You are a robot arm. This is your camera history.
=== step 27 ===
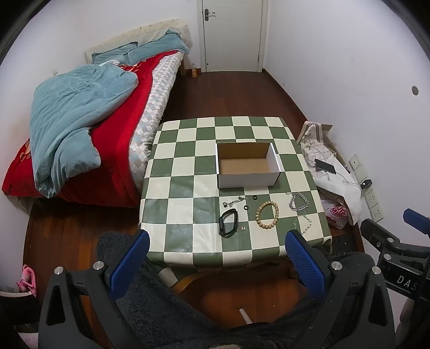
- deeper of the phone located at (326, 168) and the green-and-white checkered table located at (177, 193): the phone
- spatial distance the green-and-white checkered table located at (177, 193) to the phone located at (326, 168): 0.863 meters
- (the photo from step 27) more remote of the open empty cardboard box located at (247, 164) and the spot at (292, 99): the spot at (292, 99)
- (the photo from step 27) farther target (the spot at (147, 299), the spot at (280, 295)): the spot at (280, 295)
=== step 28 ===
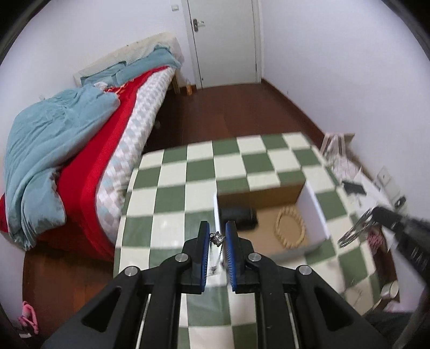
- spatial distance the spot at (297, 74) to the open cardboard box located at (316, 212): 1.522 meters
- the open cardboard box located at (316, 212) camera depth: 0.251 meters
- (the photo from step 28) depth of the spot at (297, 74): 1.172 meters
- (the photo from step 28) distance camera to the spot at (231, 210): 0.284 meters
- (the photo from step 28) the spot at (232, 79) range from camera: 1.996 meters
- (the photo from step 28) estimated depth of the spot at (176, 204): 0.370 meters
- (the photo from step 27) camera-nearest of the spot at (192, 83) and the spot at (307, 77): the spot at (307, 77)
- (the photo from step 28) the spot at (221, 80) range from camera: 1.998 meters
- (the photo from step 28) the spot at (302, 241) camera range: 0.279 meters
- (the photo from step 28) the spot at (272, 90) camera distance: 1.786 meters
